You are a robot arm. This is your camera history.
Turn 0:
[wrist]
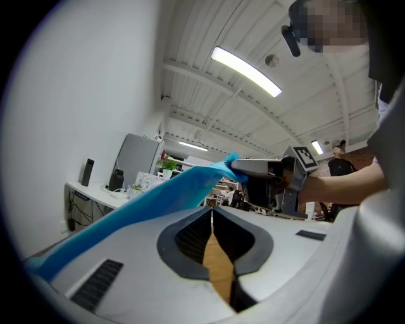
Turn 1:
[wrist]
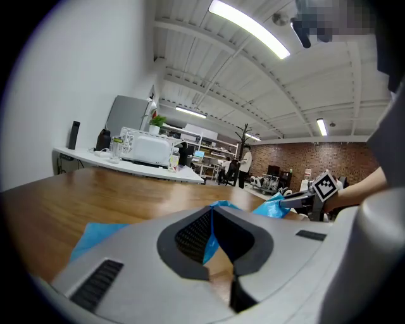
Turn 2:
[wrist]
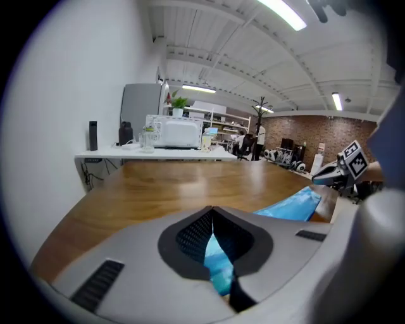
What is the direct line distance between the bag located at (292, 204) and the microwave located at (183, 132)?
2.5 feet.
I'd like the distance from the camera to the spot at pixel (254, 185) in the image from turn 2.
1.1 feet.
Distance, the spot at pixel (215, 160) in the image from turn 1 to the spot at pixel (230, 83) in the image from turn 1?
9.5 feet.
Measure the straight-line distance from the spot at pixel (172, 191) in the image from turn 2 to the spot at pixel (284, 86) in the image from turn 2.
13.3 feet.
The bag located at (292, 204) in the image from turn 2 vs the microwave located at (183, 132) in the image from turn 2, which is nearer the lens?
The bag.
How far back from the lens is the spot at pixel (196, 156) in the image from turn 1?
10.5 feet.
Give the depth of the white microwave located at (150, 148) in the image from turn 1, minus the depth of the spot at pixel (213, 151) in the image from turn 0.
-12.7 feet.
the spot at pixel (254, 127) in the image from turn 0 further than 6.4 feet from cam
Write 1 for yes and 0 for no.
1
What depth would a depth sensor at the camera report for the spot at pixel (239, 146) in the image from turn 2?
11.4 feet.
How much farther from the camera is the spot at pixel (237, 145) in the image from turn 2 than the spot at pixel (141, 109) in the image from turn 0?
7.6 feet.
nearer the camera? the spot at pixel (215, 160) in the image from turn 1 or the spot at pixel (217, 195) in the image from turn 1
The spot at pixel (217, 195) in the image from turn 1.
